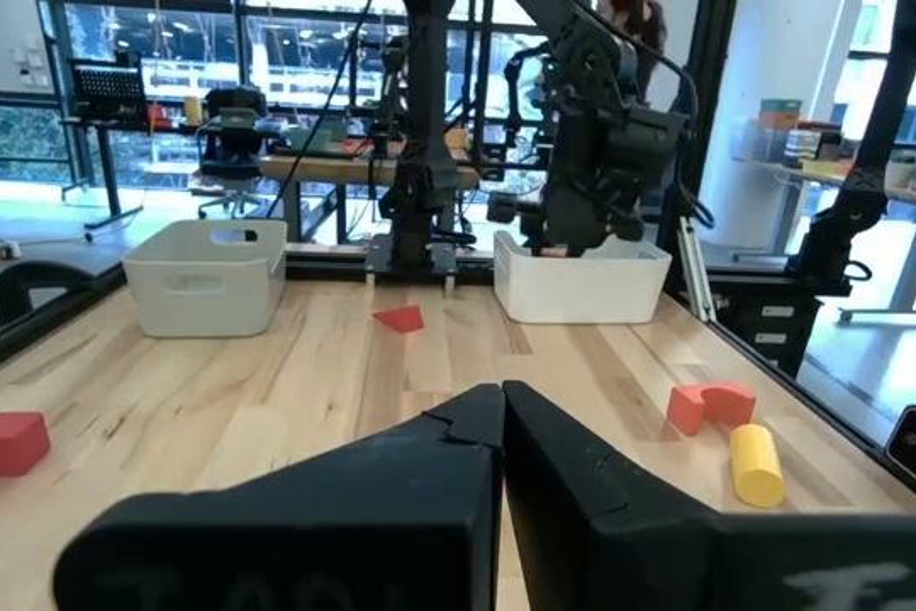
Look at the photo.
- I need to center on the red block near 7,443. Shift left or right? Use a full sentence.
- Relative to the end effector, the red block near 7,443 falls on the left.
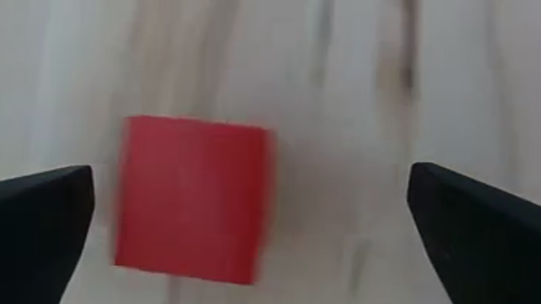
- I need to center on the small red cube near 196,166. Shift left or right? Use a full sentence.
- Relative to the end effector, the small red cube near 196,166 falls on the left.
